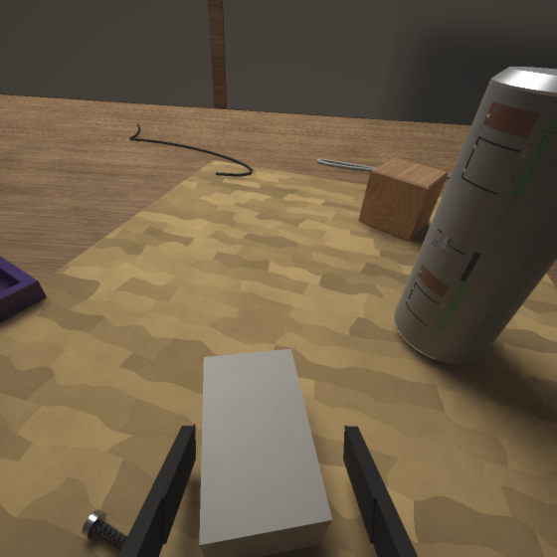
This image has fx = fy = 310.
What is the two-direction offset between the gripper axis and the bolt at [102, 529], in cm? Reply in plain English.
Approximately 5.6 cm to the left and 1.8 cm down.

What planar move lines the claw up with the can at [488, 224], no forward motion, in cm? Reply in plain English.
Correction is 8.7 cm to the right and 8.5 cm up.

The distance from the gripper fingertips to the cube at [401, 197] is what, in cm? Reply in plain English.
That's about 21.8 cm.

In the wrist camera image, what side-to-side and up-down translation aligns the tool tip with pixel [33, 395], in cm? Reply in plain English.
Move 11.1 cm to the left and 0.7 cm up.

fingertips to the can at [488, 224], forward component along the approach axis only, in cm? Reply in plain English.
Looks like 1.0 cm.

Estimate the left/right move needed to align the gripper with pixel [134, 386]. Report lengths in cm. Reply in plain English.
Best guess: 6.6 cm to the left.

